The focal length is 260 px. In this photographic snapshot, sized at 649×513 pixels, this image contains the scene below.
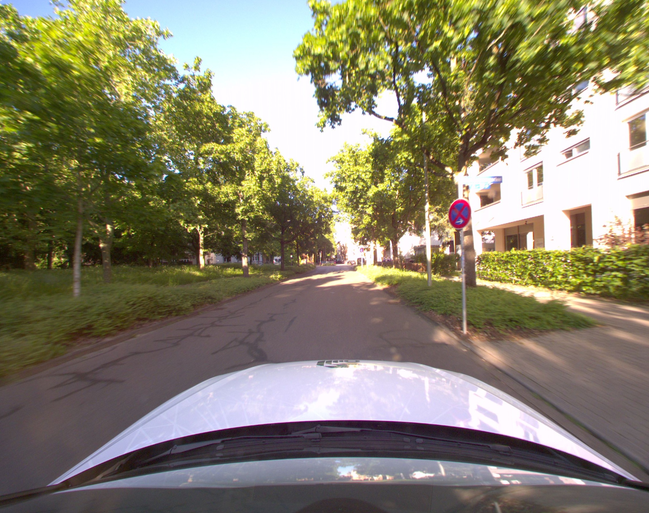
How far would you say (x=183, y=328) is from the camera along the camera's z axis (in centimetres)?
687

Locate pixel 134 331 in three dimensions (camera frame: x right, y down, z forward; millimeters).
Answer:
(-4478, 1744, 6395)

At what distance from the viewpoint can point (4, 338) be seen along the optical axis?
4544 millimetres

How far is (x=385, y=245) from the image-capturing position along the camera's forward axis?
6133 cm

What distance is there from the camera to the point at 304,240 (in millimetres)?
38068

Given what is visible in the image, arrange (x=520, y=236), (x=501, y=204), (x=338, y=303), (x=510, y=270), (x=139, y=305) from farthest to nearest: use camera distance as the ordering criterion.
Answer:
(x=520, y=236) > (x=501, y=204) > (x=510, y=270) > (x=338, y=303) > (x=139, y=305)

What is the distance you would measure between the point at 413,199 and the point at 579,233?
387 inches

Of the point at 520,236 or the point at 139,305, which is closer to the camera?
the point at 139,305

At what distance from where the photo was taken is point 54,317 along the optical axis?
18.3 ft

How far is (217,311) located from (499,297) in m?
8.62

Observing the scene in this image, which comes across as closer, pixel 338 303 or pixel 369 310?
pixel 369 310

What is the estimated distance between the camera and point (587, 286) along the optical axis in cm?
789

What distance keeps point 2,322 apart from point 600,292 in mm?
14865

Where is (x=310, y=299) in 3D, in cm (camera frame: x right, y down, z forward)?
(-55, 171, 1059)

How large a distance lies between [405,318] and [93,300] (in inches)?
292

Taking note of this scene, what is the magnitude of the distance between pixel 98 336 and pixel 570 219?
1970cm

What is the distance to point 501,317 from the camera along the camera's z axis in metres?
5.24

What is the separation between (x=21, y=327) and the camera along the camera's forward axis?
522cm

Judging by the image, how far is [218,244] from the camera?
36.5 m

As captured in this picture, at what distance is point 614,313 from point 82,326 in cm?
1137

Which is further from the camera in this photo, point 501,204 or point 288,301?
point 501,204

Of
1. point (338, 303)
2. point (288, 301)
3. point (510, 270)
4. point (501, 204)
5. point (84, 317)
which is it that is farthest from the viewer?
point (501, 204)

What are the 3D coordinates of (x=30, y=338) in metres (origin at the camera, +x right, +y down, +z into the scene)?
(-4.88, 1.34, 4.56)
